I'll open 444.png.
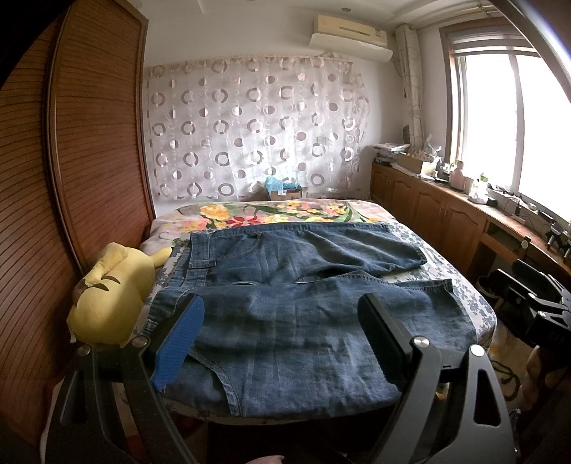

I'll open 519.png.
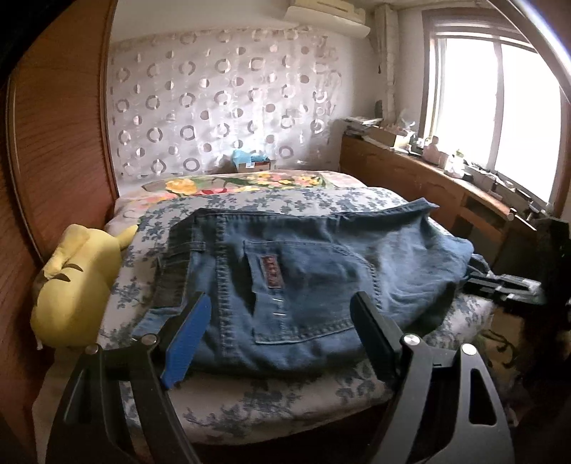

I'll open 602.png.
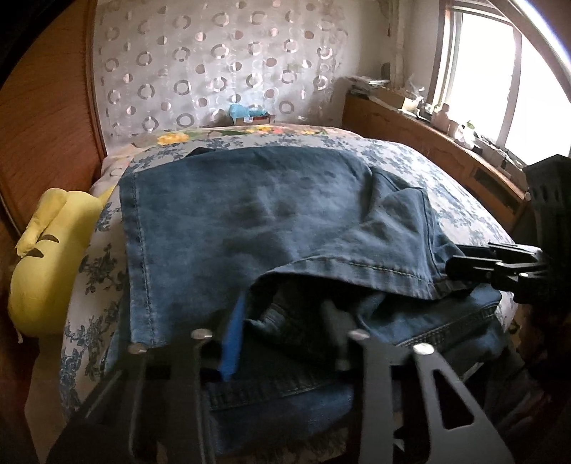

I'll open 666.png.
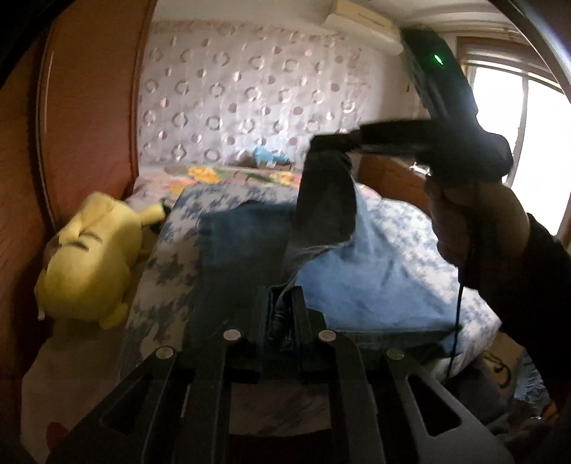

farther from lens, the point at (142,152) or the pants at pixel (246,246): point at (142,152)
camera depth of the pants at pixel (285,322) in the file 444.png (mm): 276
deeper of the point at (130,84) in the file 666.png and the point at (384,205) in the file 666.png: point at (130,84) in the file 666.png
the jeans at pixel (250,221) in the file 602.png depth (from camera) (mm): 175
